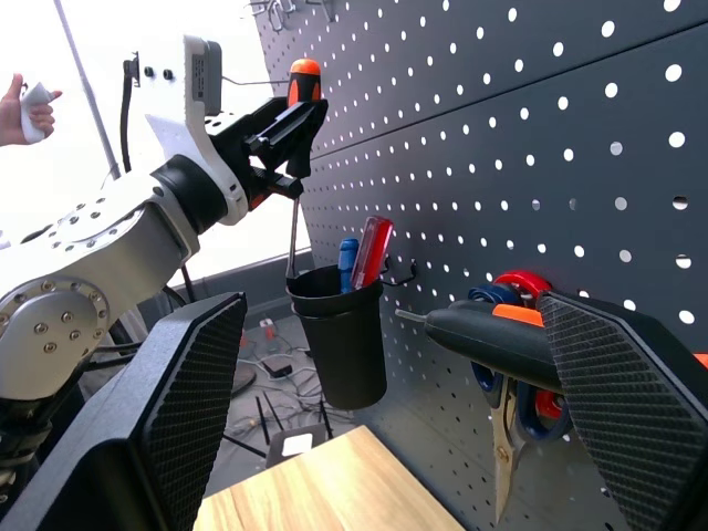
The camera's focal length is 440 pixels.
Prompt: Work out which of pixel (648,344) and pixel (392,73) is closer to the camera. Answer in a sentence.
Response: Pixel (648,344) is the nearer one.

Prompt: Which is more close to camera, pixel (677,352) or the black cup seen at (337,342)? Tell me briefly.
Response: Should be pixel (677,352).

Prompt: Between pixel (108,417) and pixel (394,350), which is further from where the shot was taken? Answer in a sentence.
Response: I'd go with pixel (394,350).

